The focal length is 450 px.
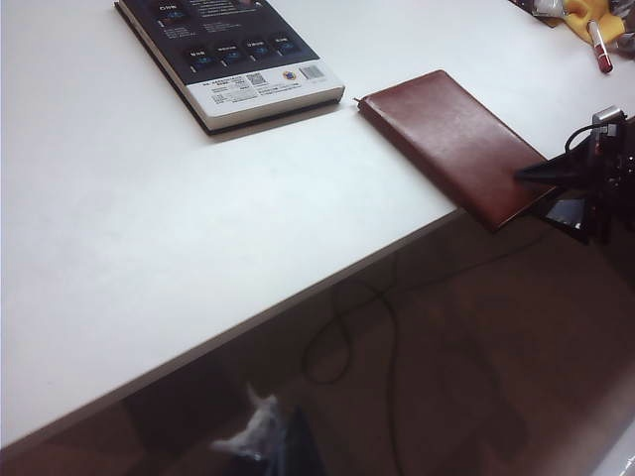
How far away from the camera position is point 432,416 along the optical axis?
113.7cm

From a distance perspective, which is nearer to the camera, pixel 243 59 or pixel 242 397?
pixel 243 59

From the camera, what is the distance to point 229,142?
1.529 feet

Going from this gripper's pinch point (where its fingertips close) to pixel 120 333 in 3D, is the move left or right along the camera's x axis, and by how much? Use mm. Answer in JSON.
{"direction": "left", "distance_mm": 140}

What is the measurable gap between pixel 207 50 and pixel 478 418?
107.5 cm

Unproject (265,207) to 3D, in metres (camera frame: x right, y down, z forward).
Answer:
(-0.058, -0.030, 0.427)

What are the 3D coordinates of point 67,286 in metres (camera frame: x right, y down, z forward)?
(-0.193, 0.035, 0.339)

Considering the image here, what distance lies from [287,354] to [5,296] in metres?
0.87

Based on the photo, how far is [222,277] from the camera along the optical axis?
0.37m

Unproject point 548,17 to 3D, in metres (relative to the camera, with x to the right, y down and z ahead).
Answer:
(0.414, -0.414, 0.843)

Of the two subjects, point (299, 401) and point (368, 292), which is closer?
point (299, 401)

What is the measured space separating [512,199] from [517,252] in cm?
115.5

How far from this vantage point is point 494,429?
1153mm

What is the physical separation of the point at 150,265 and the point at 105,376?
92 mm

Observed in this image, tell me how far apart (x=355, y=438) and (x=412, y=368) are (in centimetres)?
24.6

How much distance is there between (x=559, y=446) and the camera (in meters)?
1.17

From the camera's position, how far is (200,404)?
1.03 meters

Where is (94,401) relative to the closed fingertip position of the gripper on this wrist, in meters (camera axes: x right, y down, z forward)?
(-0.144, 0.070, 0.205)

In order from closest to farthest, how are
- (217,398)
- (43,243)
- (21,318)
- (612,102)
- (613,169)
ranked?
(21,318) < (43,243) < (613,169) < (612,102) < (217,398)

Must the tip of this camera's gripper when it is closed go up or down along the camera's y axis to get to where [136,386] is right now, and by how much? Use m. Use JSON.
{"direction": "down", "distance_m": 0.066}

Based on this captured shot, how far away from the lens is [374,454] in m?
1.05

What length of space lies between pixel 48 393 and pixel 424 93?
495 mm

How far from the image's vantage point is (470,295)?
4.560ft

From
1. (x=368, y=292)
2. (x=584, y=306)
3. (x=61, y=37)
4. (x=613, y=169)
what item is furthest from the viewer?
(x=584, y=306)

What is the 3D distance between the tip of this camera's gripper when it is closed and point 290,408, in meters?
1.04

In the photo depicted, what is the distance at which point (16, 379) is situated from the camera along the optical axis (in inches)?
11.64
